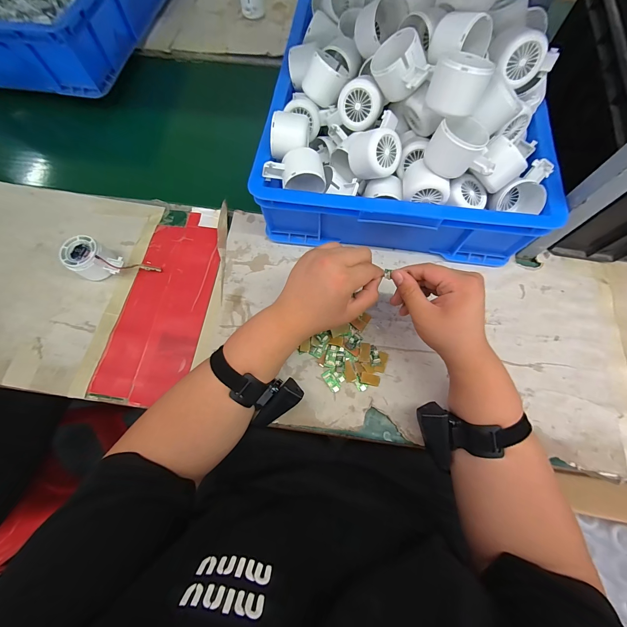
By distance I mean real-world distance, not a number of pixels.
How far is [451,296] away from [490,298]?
7.95 inches

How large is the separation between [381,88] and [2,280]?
27.00 inches

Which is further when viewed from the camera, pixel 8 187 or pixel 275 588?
pixel 8 187

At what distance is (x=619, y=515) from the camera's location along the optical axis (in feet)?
1.84

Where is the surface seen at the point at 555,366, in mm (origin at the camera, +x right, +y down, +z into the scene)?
(359, 78, 425)

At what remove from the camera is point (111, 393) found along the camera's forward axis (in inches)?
16.37

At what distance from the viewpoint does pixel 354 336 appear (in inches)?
17.05

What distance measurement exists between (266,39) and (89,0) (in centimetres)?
36.4

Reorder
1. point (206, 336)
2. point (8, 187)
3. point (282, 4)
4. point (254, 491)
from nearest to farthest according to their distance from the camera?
1. point (254, 491)
2. point (206, 336)
3. point (8, 187)
4. point (282, 4)

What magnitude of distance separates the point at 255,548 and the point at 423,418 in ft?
0.74

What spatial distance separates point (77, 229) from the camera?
0.52 m

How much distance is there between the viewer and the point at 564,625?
0.802 ft

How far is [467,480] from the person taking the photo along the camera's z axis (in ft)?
1.11

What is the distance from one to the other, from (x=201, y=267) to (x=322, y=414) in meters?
0.31

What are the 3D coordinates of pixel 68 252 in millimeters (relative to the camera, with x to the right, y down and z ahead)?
(-375, -93, 436)

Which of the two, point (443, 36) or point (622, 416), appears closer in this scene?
point (443, 36)

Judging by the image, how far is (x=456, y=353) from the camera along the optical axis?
12.29 inches

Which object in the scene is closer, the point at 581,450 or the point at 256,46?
the point at 581,450

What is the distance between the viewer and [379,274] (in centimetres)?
34.3

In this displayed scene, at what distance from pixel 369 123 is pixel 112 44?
610mm

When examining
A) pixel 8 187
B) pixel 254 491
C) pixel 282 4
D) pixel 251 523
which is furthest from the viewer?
pixel 282 4

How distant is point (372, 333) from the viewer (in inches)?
17.39

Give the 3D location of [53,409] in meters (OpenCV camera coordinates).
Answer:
(-0.535, 0.198, 0.588)
